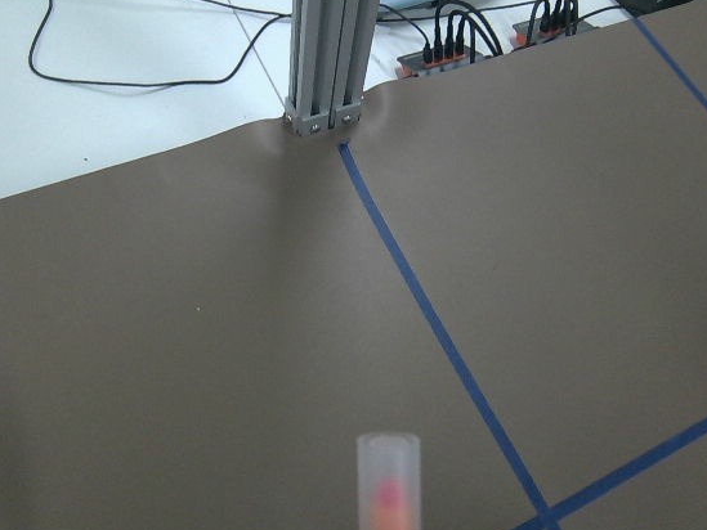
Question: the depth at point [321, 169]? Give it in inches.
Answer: 21.4 in

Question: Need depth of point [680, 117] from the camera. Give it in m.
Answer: 0.630 m

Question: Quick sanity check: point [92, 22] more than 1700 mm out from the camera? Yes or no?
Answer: No

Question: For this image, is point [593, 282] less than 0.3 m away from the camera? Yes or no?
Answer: No

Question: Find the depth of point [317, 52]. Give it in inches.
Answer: 18.7 in

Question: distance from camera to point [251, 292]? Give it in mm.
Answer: 482 mm

